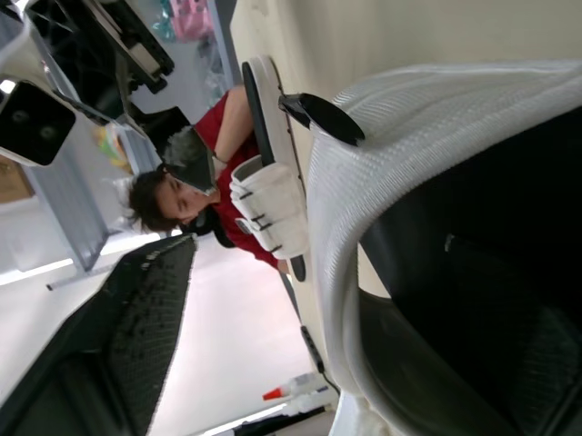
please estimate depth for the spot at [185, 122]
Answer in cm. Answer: The depth is 22.3 cm.
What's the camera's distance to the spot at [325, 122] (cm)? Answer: It's roughly 9.5 cm from the lens.
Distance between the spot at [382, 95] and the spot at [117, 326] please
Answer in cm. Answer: I get 9.1 cm.
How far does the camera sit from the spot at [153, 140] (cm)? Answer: Its depth is about 22.2 cm.
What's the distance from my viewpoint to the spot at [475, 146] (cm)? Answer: Estimated at 6.3 cm.
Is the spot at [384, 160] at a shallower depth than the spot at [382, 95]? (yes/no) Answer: yes
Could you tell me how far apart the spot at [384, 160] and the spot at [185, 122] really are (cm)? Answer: About 17.8 cm apart.
